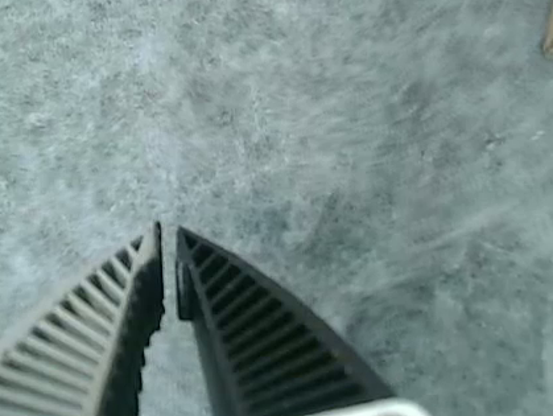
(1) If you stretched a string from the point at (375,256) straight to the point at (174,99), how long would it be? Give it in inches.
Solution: I'd say 3.0 in.
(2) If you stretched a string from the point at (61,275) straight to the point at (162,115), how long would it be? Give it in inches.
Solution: I'd say 2.2 in.
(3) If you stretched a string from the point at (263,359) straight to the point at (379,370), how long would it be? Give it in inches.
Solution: I'd say 3.0 in.
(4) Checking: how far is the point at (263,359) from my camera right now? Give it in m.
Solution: 0.093 m or so.
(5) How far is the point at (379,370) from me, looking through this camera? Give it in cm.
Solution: I'd say 16.1 cm.
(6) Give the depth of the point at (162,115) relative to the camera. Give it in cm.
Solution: Somewhere near 17.8 cm.
